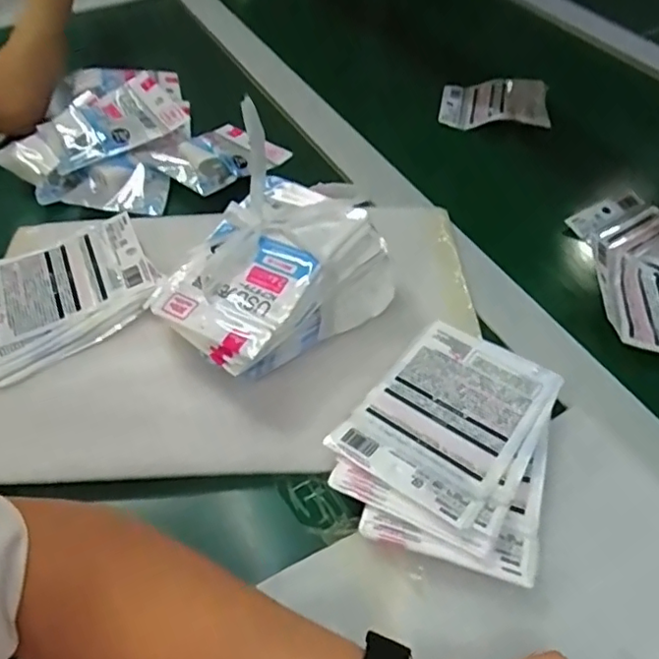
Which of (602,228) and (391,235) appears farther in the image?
(602,228)

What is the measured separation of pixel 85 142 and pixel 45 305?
0.582ft

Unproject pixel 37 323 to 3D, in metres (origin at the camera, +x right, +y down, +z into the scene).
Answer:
(-0.226, -0.005, 0.453)

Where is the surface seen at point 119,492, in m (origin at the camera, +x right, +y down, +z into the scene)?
(-0.139, 0.107, 0.386)

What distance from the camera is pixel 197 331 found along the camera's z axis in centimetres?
40.7

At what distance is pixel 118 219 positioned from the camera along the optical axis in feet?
1.69

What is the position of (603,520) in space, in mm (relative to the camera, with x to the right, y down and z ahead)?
(178, 124, 380)

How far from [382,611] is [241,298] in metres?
0.22

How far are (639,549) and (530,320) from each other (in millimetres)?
265

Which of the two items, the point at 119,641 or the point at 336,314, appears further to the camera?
the point at 336,314

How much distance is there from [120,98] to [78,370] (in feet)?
1.06

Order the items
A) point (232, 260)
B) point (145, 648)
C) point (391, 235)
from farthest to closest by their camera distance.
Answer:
1. point (391, 235)
2. point (232, 260)
3. point (145, 648)

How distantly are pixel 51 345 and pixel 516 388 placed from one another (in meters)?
0.35

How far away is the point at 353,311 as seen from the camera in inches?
17.99

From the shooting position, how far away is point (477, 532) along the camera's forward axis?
331 millimetres

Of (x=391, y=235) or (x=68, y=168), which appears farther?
(x=68, y=168)

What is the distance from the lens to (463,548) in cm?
33.2

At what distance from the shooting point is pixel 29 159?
22.22 inches

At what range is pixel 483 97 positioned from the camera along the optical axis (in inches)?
28.18

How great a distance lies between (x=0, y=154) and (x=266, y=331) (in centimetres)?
36.8

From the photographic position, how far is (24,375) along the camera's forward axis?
1.433ft

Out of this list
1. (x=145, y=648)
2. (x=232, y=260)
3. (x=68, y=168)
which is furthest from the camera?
(x=68, y=168)

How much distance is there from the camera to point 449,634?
0.34 metres
